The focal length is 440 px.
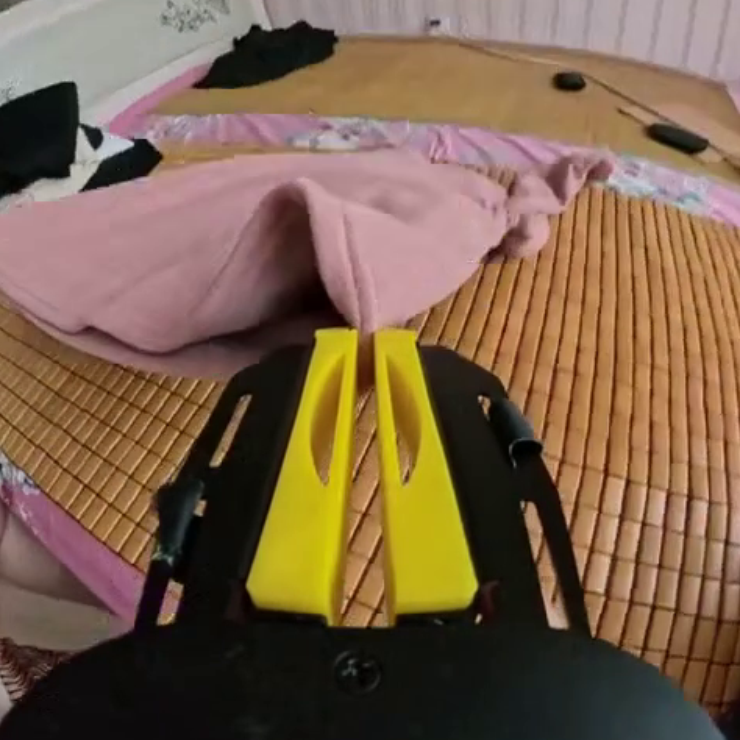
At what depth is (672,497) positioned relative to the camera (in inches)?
13.71

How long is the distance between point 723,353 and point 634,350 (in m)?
0.119

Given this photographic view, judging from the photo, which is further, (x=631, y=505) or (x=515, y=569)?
(x=631, y=505)

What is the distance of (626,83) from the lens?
94.4cm

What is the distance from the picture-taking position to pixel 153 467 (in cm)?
42.8

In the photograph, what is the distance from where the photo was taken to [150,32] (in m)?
1.076

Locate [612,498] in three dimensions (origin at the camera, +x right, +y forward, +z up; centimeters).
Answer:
(22.1, 35.9, -12.1)

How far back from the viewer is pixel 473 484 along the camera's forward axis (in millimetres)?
77

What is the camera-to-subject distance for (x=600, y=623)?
30.1 cm

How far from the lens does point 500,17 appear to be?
1.193 metres

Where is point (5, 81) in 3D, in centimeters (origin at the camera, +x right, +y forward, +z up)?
(-101.8, 78.1, 77.1)

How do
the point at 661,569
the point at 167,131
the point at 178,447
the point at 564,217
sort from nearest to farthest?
the point at 661,569 < the point at 178,447 < the point at 564,217 < the point at 167,131

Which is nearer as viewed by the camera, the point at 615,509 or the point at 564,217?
the point at 615,509

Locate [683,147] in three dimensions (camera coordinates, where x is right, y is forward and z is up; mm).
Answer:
(673, 713, 455)

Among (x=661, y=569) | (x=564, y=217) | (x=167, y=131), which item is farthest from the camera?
(x=167, y=131)

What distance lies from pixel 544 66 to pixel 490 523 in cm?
142.0

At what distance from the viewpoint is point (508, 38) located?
1.239 m

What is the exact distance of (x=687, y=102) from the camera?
0.870 meters

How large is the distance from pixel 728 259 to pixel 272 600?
0.737 metres

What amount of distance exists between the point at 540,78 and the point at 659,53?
0.601 metres

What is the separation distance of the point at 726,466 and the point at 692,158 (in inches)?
27.52
